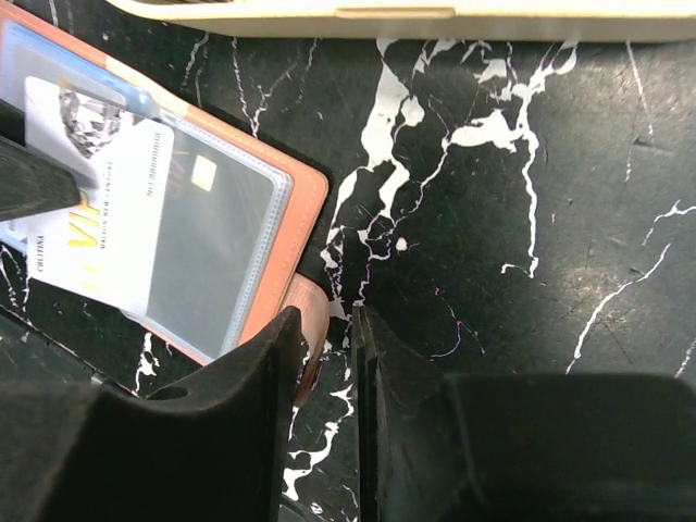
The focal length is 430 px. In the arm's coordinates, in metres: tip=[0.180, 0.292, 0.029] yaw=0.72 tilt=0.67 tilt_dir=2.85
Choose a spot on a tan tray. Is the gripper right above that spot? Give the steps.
Tan tray: at (591, 21)
Where the gripper would land: (341, 297)
Error right in the image ≈ 0.066 m
Error up in the image ≈ 0.083 m
Image right, in the arm's axes = (cos(yaw), sin(yaw)) = (cos(0.72), sin(0.72)) = (0.752, 0.659)
Image up, in the arm's axes = (-sin(yaw), cos(yaw)) = (-0.659, 0.752)
Move = error right × image right + error up × image up = 0.066 × (0.752, 0.659) + 0.083 × (-0.659, 0.752) = (-0.005, 0.106) m
Goal = tip + move = (0.180, 0.292) + (-0.005, 0.106) = (0.175, 0.398) m
Distance to move = √((-0.005)² + 0.106²) = 0.106 m
Lined up (within 0.02 m)? 0.106 ≥ 0.02, so no
